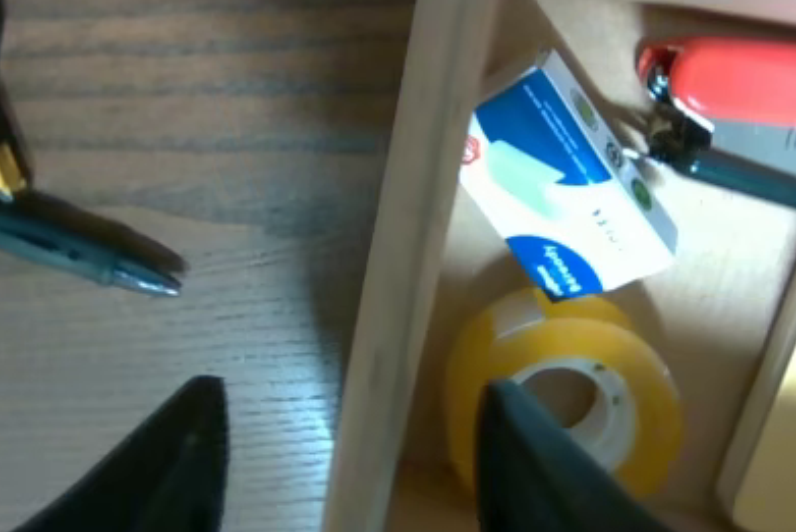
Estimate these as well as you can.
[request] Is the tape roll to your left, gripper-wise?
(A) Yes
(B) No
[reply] B
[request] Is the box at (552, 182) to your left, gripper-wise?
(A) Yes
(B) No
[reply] B
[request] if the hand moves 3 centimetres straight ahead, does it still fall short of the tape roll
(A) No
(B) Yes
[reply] B
